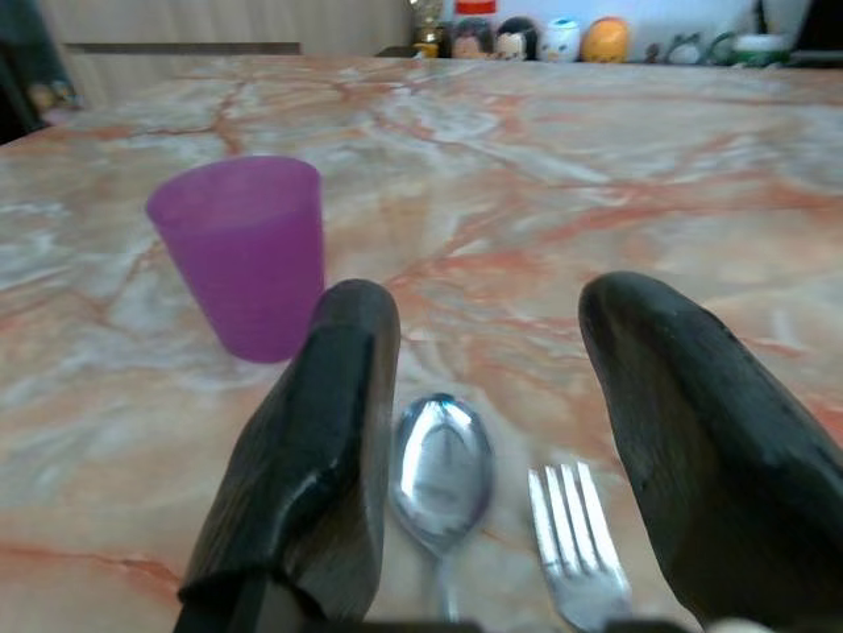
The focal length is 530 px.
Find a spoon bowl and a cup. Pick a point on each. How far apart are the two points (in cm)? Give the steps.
Spoon bowl: at (445, 464), depth ≈ 19.6 cm
Cup: at (244, 251), depth ≈ 20.7 cm
Difference across the image ≈ 11.3 cm
Depth difference = 20.7 − 19.6 = 1.1 cm
Straight-line distance = √(difference across the image² + depth difference²) = √(11.3² + 1.1²) = 11.4 cm
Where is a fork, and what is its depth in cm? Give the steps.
Position in the image: (574, 542)
Edge pixels: (540, 558), (610, 534)
Apparent span = √((610 − 540)² + (558 − 534)²) = 74 px
True span ≈ 2.6 cm
Distance = focal length × true span ÷ apparent span = 530 × 2.6 ÷ 74 = 18.6 cm
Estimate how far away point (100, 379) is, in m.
0.255
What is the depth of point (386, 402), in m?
0.080
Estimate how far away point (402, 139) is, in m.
0.497
